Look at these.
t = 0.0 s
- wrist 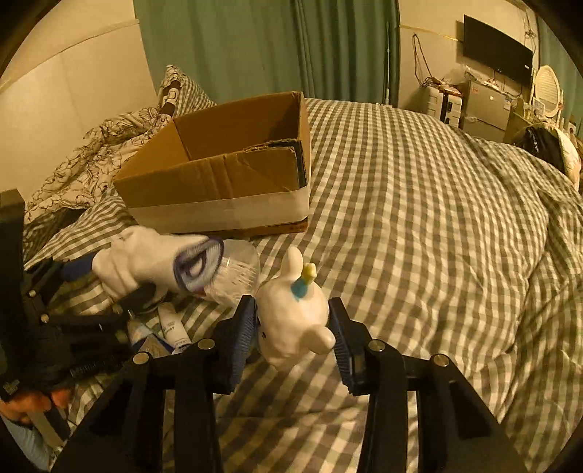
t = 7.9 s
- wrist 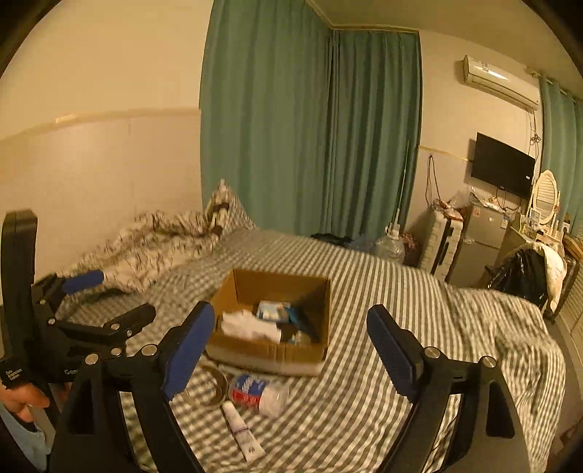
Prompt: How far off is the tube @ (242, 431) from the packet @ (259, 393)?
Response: approximately 76 mm

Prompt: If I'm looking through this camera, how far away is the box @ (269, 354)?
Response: approximately 331 mm

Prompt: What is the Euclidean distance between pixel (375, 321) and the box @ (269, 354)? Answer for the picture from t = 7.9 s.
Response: approximately 273 mm

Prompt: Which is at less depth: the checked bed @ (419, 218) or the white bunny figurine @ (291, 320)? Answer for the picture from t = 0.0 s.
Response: the white bunny figurine

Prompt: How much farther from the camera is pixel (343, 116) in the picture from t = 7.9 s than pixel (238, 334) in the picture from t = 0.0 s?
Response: 1929 mm

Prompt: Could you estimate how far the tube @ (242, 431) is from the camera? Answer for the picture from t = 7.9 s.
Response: approximately 256 mm

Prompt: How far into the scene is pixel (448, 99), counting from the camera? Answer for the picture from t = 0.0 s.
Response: approximately 1030 mm

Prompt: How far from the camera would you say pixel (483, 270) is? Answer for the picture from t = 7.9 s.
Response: approximately 1403 mm

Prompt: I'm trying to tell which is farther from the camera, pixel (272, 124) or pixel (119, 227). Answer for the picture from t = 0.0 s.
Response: pixel (272, 124)

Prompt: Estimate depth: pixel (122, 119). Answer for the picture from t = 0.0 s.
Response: approximately 452 mm

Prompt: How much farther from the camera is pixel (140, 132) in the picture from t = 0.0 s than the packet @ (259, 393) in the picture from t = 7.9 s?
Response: 220 mm

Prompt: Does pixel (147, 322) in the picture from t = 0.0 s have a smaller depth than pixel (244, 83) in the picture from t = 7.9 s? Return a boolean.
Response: true

